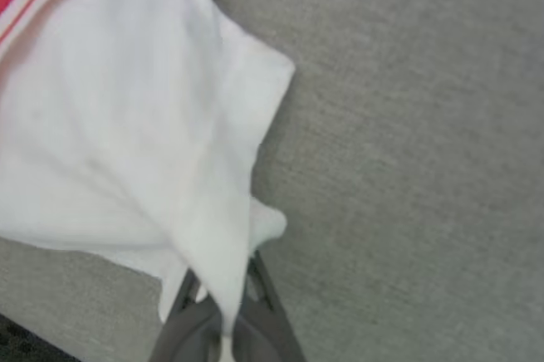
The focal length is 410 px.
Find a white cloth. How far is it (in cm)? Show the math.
Pixel: (139, 87)
Edge pixels: (92, 252), (212, 1)
Apparent span = √((212 − 92)² + (252 − 1)²) = 278 px
Actual span ≈ 8.9 cm
Depth = focal length × actual span ÷ apparent span = 410 × 8.9 ÷ 278 = 13.1 cm
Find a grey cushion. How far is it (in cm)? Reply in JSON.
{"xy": [505, 170], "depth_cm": 11.9}
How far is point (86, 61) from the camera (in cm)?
12.1
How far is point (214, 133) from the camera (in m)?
0.119
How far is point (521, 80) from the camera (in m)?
0.118
